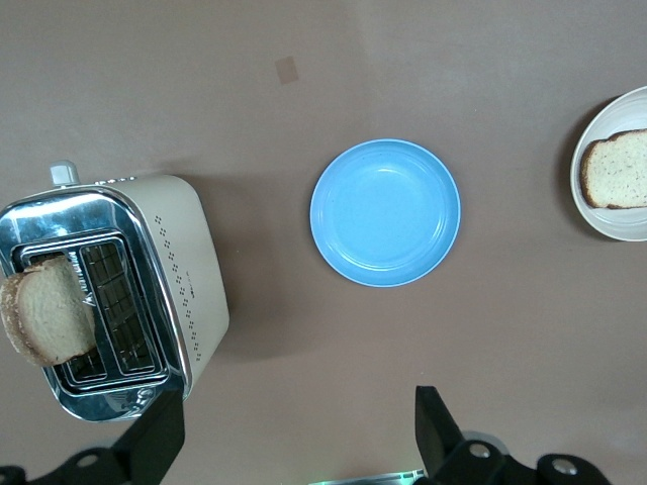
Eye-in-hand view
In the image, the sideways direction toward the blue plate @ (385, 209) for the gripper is right.
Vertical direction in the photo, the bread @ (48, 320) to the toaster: up.
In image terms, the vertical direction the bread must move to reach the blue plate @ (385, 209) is up.
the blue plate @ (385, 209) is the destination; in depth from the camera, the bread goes farther
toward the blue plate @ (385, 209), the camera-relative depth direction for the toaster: farther
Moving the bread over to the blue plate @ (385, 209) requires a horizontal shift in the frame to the right.
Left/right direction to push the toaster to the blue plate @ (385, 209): right.
